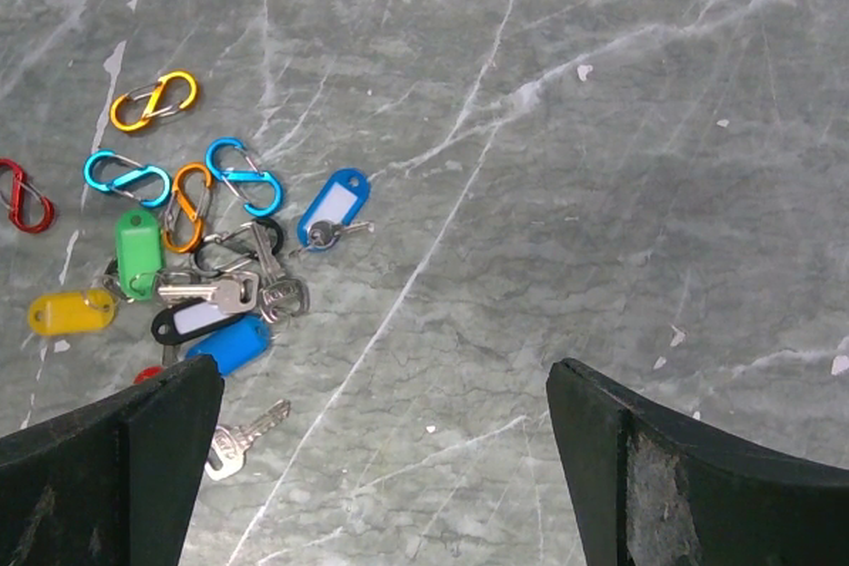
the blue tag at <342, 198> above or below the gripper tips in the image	above
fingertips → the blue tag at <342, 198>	6.5 inches
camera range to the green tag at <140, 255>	11.6 inches
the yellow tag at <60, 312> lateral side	left
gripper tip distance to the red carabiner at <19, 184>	10.9 inches
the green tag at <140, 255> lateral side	left
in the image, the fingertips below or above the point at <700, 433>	above
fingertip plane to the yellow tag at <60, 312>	4.0 inches
